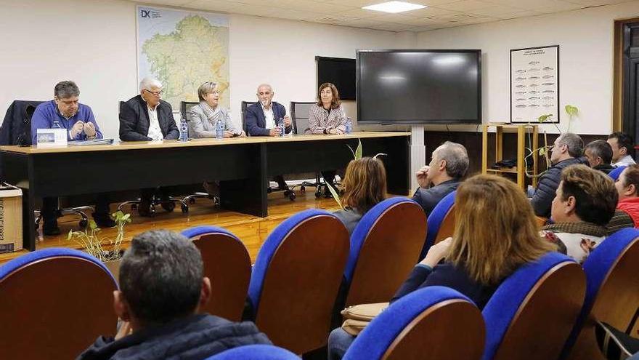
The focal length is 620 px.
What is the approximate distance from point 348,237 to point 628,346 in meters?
0.98

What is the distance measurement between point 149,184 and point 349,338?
346 cm

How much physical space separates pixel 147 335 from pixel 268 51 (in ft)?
24.1

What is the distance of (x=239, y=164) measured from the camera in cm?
555

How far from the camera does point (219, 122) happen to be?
5.89 m

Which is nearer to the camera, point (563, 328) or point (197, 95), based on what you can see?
point (563, 328)

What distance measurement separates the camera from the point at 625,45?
7.53 m

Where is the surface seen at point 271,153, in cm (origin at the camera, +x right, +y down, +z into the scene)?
(-45, -24, 577)

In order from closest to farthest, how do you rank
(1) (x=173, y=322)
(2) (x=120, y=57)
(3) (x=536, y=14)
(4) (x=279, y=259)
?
1. (1) (x=173, y=322)
2. (4) (x=279, y=259)
3. (2) (x=120, y=57)
4. (3) (x=536, y=14)

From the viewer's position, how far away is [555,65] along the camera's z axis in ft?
26.6

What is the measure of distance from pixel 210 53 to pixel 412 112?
2967 mm

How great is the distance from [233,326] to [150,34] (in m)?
6.51

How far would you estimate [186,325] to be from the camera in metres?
1.08

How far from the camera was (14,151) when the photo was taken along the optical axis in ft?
14.4

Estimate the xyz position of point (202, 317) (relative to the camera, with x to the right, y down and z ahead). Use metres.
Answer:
(-0.21, 0.25, 1.10)

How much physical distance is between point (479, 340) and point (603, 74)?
7.34 meters

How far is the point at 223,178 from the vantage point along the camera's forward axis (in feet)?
17.8

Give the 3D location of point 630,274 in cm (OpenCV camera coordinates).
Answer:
(91, 28, 180)

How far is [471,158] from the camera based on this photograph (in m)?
9.15

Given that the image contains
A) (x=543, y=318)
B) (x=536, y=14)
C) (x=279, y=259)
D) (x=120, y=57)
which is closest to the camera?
(x=543, y=318)

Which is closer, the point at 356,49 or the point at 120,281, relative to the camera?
the point at 120,281

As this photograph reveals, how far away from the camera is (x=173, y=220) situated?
5.33m

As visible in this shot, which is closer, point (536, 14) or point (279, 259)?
point (279, 259)
